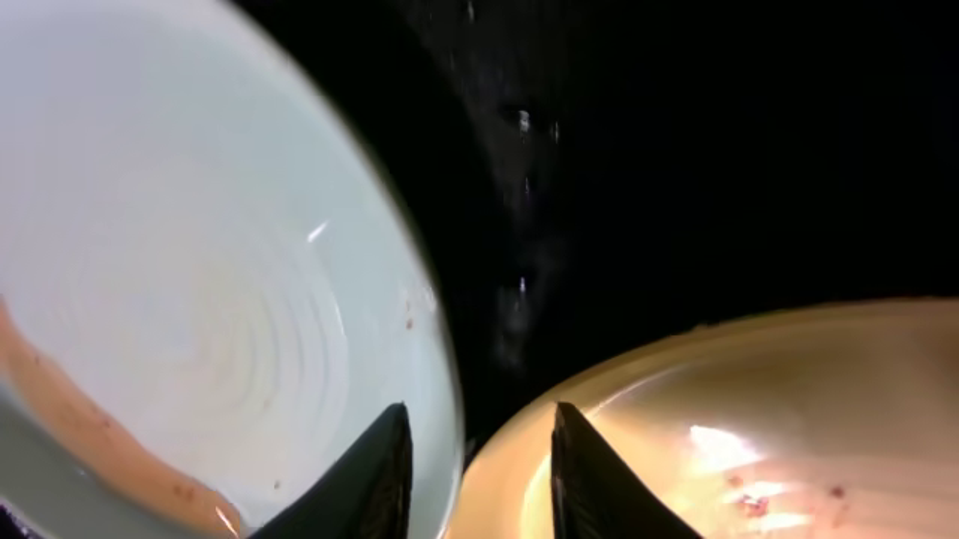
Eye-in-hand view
**L/R offset to the top plate at (215,279) from the tips in mm?**
left by 67 millimeters

**The top plate at (215,279): how far in front of the fingers, along the direction the hand points in mm?**
39 millimeters

